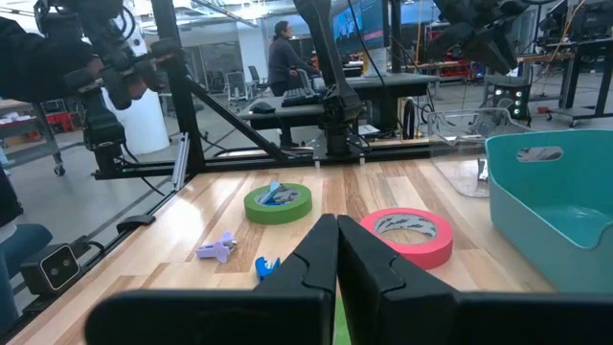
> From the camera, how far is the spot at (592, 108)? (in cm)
357.7
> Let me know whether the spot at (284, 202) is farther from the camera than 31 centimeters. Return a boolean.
True
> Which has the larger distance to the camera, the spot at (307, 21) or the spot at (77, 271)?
spot at (307, 21)
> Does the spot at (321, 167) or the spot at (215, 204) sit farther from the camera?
spot at (321, 167)
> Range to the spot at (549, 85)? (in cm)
415.8
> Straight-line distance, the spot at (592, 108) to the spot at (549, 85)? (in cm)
72.6
